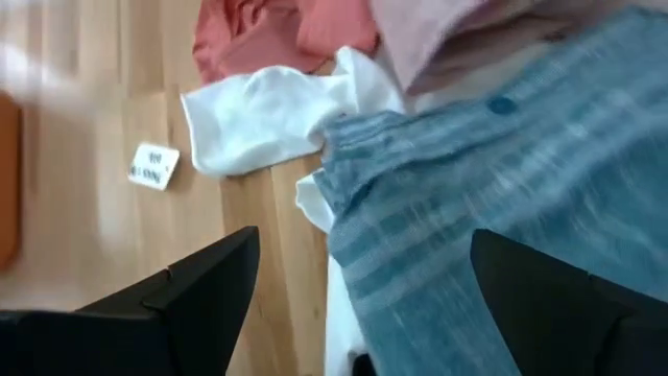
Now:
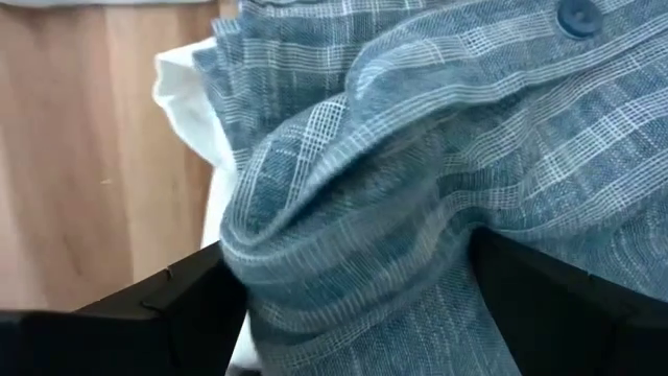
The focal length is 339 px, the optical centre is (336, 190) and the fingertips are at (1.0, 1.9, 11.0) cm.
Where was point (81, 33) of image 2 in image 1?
[260, 182]
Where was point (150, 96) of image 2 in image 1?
[294, 203]
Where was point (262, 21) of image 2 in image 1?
[341, 152]
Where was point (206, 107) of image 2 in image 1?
[322, 203]
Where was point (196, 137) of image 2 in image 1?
[318, 220]
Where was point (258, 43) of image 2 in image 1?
[341, 162]
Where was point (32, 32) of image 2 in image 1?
[240, 186]
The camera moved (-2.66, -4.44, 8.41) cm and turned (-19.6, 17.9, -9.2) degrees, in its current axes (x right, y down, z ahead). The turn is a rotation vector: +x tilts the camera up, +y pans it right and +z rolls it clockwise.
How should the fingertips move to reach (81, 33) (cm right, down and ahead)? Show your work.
Match in image 1: (260, 182)
Lens distortion: small
Without the rotation = (260, 182) rotated by (19.6, -17.9, 9.2) degrees = (137, 24)
Shift in x = 137 - 81 = 56 px
Pixels from centre = 137 - 336 = -199 px
Depth = (focal length * move right - pixels from centre * move ahead) / shift = (339 * (-2.66) - (-199) * 8.41) / 56 = (-901.74 - (-1673.59)) / 56 = 771.85 / 56 = 13.8 cm
Right of the camera = (x - centre x) * depth / focal length = (81 - 336) * 13.8 / 339 = -10.4 cm
Down from the camera = (y - centre y) * depth / focal length = (33 - 190) * 13.8 / 339 = -6.4 cm
From the fingertips = (right, down, depth) - fingertips = (-10.4, -6.4, 13.8) - (1.0, 1.9, 11.0) = (-11.4, -8.3, 2.8) cm
If I closed now, would that point be between the fingertips? no
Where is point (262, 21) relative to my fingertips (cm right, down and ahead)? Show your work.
Match in image 1: (341, 152)
Lens distortion: small, but the point shifts too little to triangulate reliably
Estimated depth: about 9.5 cm
Right of the camera = (x - centre x) * depth / focal length = (262 - 336) * 9.5 / 339 = -2.1 cm
Down from the camera = (y - centre y) * depth / focal length = (21 - 190) * 9.5 / 339 = -4.7 cm
From the fingertips = (right, down, depth) - fingertips = (-2.1, -4.7, 9.5) - (1.0, 1.9, 11.0) = (-3.1, -6.6, -1.5) cm
If I closed now, would that point be between the fingertips? no
